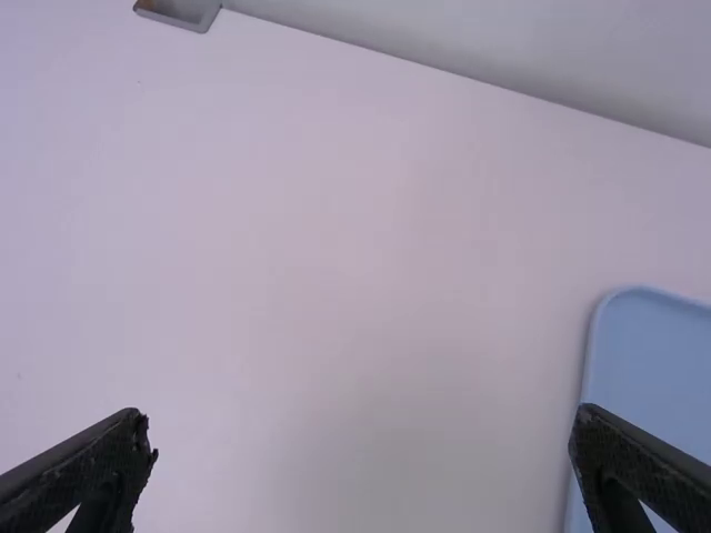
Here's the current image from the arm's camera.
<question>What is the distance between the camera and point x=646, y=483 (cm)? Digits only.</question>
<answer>7.0</answer>
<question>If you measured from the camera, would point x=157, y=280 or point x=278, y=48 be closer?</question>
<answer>point x=157, y=280</answer>
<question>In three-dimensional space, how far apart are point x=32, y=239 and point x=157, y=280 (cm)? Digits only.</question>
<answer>8.7</answer>
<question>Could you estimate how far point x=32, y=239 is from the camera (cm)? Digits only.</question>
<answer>27.6</answer>
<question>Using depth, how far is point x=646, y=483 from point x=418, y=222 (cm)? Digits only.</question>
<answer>23.6</answer>
